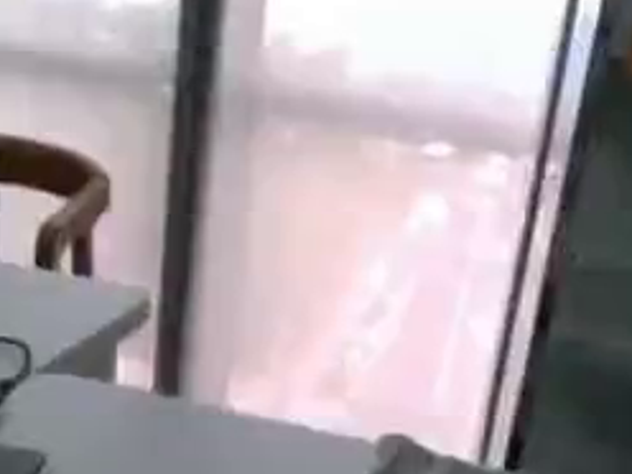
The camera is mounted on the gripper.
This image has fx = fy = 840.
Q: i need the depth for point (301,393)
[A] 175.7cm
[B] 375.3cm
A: [A] 175.7cm
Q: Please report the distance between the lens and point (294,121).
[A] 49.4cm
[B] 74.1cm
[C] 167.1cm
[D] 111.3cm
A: [C] 167.1cm
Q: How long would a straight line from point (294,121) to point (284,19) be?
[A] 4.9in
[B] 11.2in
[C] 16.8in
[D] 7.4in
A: [D] 7.4in
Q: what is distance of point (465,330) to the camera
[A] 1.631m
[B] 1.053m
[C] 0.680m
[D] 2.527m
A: [A] 1.631m
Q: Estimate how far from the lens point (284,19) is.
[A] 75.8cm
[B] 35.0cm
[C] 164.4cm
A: [C] 164.4cm
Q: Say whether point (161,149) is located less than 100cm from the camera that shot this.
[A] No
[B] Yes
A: [A] No
